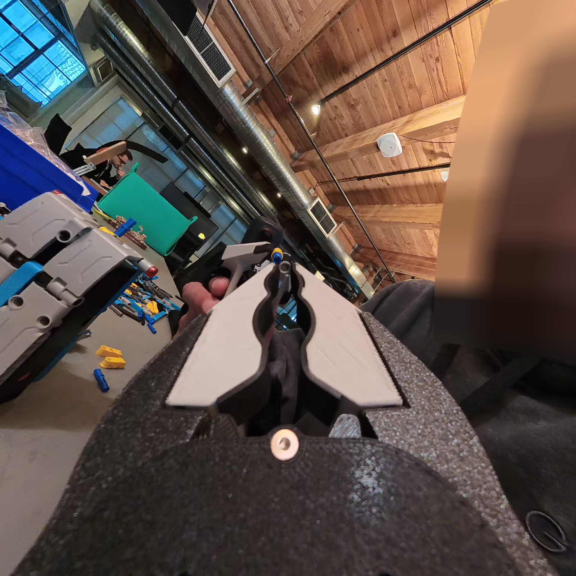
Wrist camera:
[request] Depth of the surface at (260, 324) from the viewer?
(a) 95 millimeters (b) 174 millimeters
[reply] (a) 95 millimeters
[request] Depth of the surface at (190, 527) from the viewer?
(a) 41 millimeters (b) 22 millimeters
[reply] (a) 41 millimeters
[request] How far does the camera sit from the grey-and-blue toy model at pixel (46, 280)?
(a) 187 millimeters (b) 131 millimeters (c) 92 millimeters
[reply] (b) 131 millimeters
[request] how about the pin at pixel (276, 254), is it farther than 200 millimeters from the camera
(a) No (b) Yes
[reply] (a) No
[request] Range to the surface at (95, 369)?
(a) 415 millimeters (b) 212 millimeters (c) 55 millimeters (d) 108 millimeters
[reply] (b) 212 millimeters
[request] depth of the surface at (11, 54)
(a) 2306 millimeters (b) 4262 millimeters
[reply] (b) 4262 millimeters
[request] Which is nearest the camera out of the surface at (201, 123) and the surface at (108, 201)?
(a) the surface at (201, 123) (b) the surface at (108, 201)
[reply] (b) the surface at (108, 201)
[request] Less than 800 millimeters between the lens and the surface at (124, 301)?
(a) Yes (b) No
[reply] (a) Yes
